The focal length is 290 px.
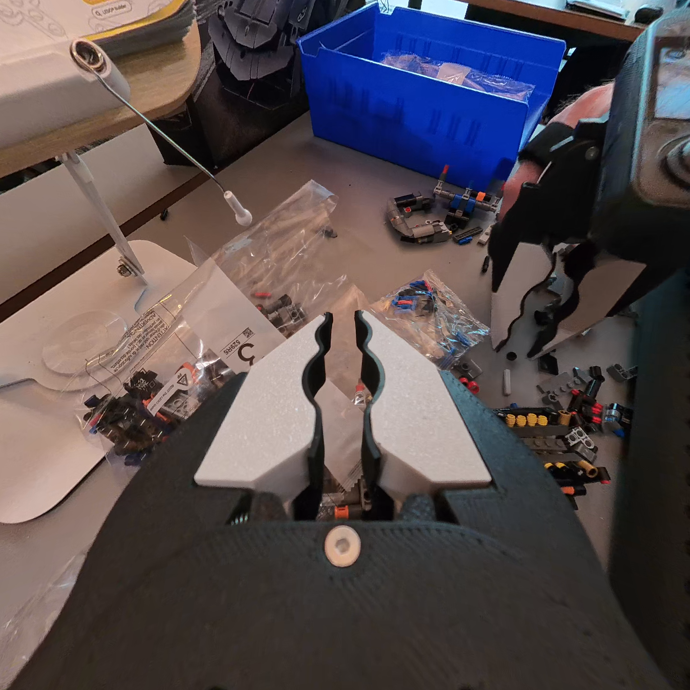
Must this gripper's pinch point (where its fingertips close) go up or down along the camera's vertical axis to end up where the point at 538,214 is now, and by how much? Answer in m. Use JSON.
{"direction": "up", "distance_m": 0.062}

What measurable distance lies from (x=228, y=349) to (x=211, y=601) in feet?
0.54

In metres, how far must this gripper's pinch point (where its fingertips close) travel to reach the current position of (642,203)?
0.11

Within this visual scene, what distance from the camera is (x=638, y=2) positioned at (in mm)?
1075

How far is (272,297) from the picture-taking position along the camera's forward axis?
0.28 m

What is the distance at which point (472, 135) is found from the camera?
1.068ft

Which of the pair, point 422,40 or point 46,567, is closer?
point 46,567

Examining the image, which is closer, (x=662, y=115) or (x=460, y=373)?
(x=662, y=115)

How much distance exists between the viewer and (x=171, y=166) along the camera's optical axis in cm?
38.4

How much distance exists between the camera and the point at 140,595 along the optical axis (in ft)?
0.14

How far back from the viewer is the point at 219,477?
64 mm

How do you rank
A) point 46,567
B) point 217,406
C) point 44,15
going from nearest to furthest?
point 217,406
point 44,15
point 46,567

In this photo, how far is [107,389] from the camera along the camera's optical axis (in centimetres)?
22.3

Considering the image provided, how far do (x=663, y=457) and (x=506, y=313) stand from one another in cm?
14.2

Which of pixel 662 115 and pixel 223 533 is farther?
pixel 662 115

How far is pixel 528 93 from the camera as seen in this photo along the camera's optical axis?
1.311ft

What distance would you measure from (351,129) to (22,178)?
1.04 m

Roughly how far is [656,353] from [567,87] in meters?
1.79

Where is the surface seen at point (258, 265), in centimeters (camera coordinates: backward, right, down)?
(-30.4, -9.0, -8.4)

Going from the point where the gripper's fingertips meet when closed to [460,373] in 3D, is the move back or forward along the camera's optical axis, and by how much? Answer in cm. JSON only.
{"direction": "forward", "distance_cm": 10.0}

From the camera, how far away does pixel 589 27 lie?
3.241 feet

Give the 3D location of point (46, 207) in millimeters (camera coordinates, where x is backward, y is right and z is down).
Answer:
(-336, -346, -159)

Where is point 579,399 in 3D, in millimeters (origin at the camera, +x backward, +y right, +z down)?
(-236, 192, 45)

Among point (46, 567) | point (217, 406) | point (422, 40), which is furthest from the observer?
point (422, 40)

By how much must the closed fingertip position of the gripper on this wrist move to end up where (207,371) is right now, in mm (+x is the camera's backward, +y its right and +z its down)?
(-39, -91, 33)

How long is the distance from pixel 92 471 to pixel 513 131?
1.586 ft

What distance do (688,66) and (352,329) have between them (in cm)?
22.0
